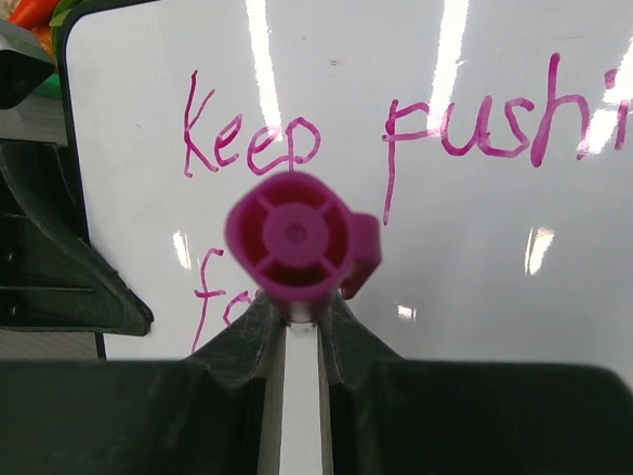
**Tell me the distance from the camera to pixel 419,127. I need it in cm. Use a full sentence.**
The camera is separated from pixel 419,127 by 16.3cm.

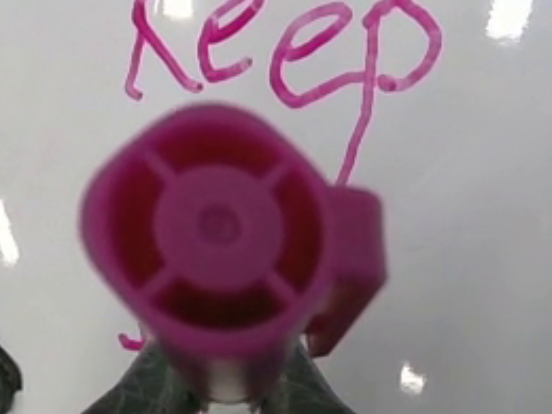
**Tell me the distance from the camera to pixel 30,383. I need it in cm. Use a full sentence.**
The camera is separated from pixel 30,383 by 21.8cm.

